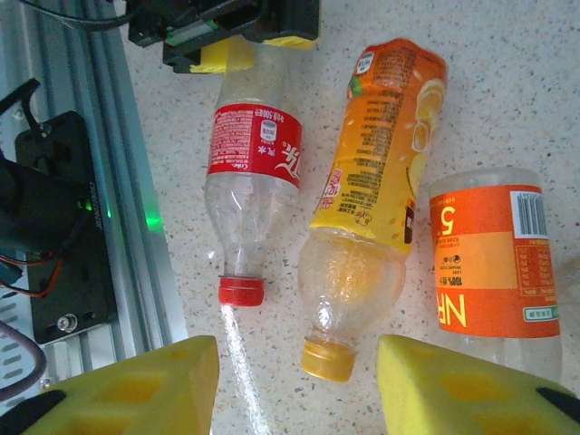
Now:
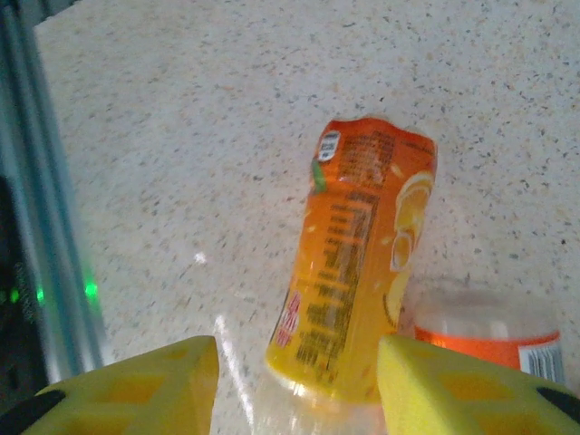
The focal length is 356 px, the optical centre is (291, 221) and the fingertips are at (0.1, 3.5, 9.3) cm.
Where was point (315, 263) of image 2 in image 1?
[354, 145]
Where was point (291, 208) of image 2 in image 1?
[326, 134]
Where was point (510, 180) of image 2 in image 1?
[506, 109]
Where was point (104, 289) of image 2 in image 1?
[165, 202]
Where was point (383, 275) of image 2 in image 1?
[407, 151]
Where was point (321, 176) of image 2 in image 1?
[358, 85]
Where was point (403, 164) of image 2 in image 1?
[422, 71]
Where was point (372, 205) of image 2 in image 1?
[399, 99]
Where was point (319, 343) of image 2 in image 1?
[356, 199]
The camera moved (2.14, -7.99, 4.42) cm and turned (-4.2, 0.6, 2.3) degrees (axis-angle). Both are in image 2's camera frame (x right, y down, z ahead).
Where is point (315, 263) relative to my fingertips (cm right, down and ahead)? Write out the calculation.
In image 1: (354, 145)
Lens distortion: small
Without the rotation = (354, 145) rotated by (4.2, -0.6, -2.3) degrees = (348, 115)
Shift in y = 115 - 263 = -148 px
Pixels from centre = 115 - 221 = -106 px
Depth = (focal length * move down - pixels from centre * move ahead) / shift = (356 * (-7.99) - (-106) * 4.42) / (-148) = (-2844.44 - (-468.52)) / (-148) = -2375.92 / (-148) = 16.1 cm
Right of the camera = (x - centre x) * depth / focal length = (315 - 291) * 16.1 / 356 = 1.1 cm
Down from the camera = (y - centre y) * depth / focal length = (263 - 221) * 16.1 / 356 = 1.9 cm
Offset = (right, down, depth) - fingertips = (1.1, 1.9, 16.1) - (0.1, 3.5, 9.3) = (1.0, -1.6, 6.8) cm
If I closed now, would that point be between the fingertips? no
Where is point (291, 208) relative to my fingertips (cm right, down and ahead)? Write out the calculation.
In image 1: (326, 134)
Lens distortion: small
Without the rotation = (326, 134) rotated by (4.2, -0.6, -2.3) degrees = (319, 105)
Shift in y = 105 - 208 = -103 px
Pixels from centre = 105 - 221 = -116 px
Depth = (focal length * move down - pixels from centre * move ahead) / shift = (356 * (-7.99) - (-116) * 4.42) / (-103) = (-2844.44 - (-512.72)) / (-103) = -2331.72 / (-103) = 22.6 cm
Right of the camera = (x - centre x) * depth / focal length = (291 - 291) * 22.6 / 356 = 0.0 cm
Down from the camera = (y - centre y) * depth / focal length = (208 - 221) * 22.6 / 356 = -0.8 cm
Offset = (right, down, depth) - fingertips = (0.0, -0.8, 22.6) - (0.1, 3.5, 9.3) = (-0.1, -4.3, 13.3) cm
If I closed now, would that point be between the fingertips? no
